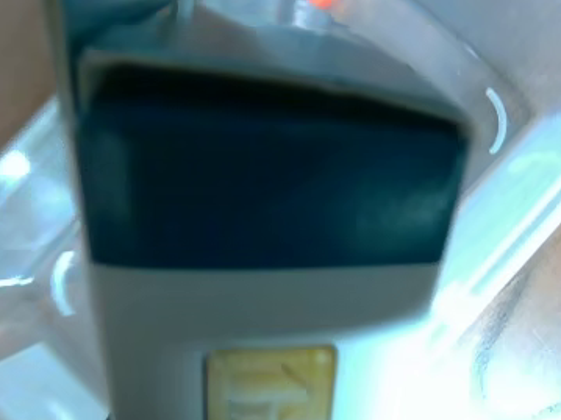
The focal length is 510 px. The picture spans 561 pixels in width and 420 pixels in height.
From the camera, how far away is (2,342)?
0.847 ft

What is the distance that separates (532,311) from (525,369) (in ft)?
0.109

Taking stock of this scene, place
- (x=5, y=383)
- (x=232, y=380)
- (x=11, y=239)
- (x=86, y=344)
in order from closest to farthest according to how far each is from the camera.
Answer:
(x=232, y=380) < (x=5, y=383) < (x=11, y=239) < (x=86, y=344)

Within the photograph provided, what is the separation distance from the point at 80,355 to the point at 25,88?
0.551 ft

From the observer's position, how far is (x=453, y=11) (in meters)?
0.300

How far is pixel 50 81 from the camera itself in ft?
1.014

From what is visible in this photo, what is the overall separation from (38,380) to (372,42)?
0.854 ft

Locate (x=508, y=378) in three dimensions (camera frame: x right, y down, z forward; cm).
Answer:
(13.0, 9.6, 29.4)

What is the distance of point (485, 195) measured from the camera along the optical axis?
0.300m

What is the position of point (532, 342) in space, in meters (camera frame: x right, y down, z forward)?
(0.144, 0.076, 0.295)

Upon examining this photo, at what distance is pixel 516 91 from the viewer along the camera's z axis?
0.304m

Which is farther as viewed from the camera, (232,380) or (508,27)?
(508,27)

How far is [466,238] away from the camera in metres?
0.297

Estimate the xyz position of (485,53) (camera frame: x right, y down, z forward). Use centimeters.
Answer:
(12.0, -9.2, 30.2)

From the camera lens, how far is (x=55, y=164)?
0.234 meters

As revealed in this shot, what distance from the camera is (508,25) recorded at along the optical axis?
0.271m

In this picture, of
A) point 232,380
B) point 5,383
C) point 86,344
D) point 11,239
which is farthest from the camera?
point 86,344

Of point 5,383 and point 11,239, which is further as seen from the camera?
point 11,239

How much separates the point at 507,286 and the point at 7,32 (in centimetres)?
34.1

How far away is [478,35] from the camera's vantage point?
0.975 feet

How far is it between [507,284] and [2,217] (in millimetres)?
270

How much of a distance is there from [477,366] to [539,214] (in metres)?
0.123
